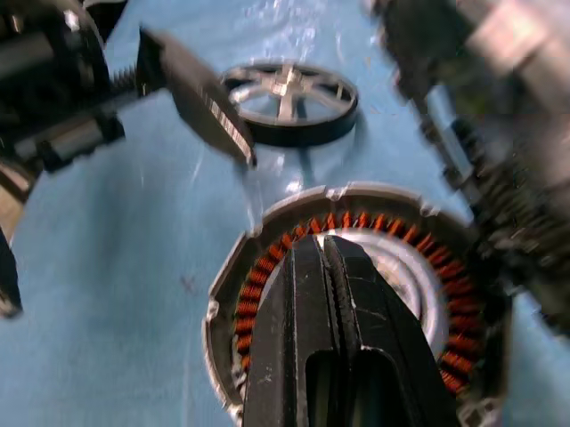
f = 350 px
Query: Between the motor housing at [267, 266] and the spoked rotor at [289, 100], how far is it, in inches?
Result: 4.1 in
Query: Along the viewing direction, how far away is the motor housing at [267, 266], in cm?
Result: 12.8 cm
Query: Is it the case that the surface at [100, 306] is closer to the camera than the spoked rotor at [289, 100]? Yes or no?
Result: Yes
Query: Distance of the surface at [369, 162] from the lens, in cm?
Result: 18.5 cm
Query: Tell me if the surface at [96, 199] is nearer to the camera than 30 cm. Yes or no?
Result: Yes
